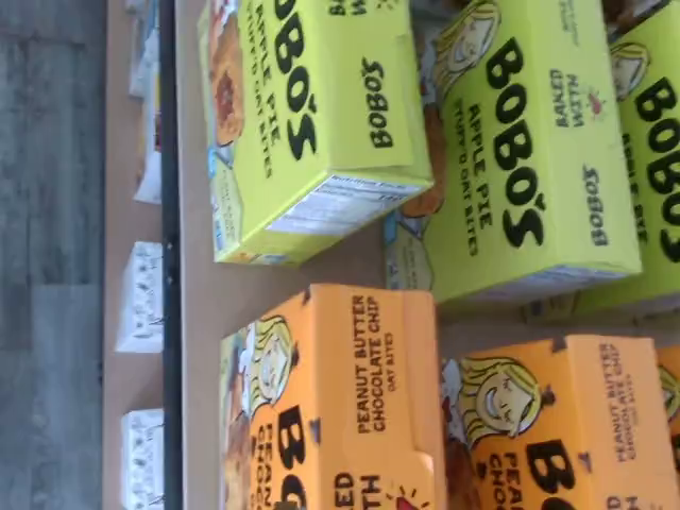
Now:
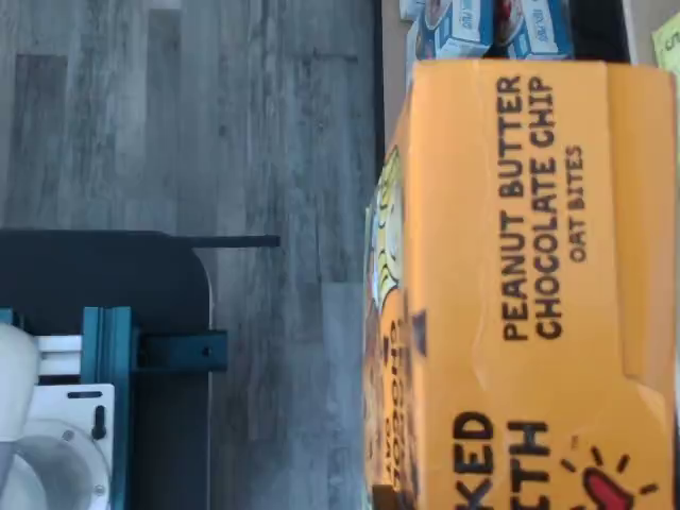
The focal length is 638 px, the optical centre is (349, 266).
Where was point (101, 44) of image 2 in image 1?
out of view
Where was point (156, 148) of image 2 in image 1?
out of view
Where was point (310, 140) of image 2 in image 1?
[24, 128]
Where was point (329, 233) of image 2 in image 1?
[44, 229]
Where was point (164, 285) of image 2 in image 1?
out of view
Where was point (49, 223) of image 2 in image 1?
out of view
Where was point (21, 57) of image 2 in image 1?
out of view
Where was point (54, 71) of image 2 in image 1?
out of view
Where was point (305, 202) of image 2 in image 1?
[15, 195]
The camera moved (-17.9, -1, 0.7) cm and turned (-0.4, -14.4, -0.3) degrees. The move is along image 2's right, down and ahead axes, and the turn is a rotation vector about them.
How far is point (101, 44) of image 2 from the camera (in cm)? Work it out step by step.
Same point in image 1: out of view, so can't triangulate
Depth by eye ≈ 110.8 cm
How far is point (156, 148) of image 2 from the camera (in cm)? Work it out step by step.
Same point in image 1: out of view, so can't triangulate
Depth by eye ≈ 107.6 cm
